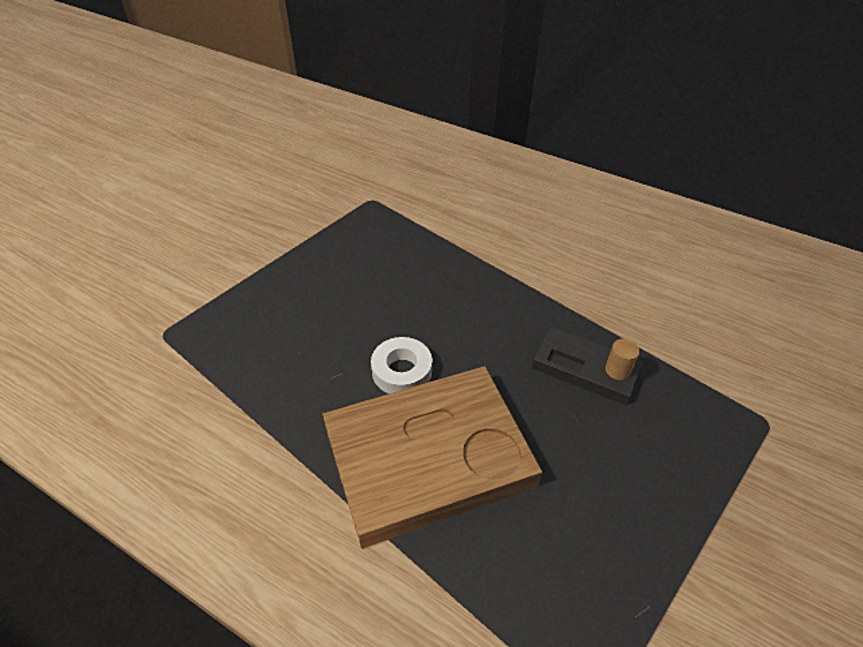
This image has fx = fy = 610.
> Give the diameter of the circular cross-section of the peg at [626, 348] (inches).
About 1.0 inches.
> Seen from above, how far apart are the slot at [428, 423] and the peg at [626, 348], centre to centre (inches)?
About 8.2 inches.
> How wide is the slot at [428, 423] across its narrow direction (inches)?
About 0.9 inches.
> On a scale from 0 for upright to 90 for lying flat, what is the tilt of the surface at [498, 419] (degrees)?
About 90 deg.
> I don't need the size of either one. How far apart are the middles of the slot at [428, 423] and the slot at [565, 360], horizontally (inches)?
About 6.6 inches.
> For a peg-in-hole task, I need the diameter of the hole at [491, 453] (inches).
About 2.1 inches.
